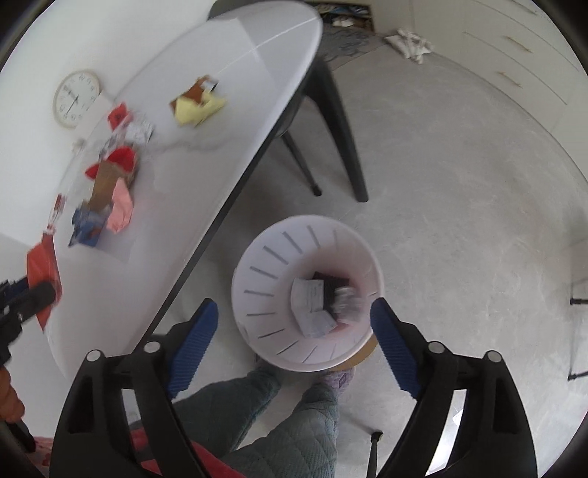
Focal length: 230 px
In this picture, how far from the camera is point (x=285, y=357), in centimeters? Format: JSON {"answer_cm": 34.6}
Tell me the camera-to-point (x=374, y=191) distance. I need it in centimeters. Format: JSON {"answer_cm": 88.8}
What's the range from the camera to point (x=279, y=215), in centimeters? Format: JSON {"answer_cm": 99.6}
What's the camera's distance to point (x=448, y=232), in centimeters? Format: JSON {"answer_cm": 73.9}
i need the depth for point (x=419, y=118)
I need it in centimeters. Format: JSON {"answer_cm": 90.7}
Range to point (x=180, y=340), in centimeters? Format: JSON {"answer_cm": 7.1}
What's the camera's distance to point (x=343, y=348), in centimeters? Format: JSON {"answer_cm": 34.6}
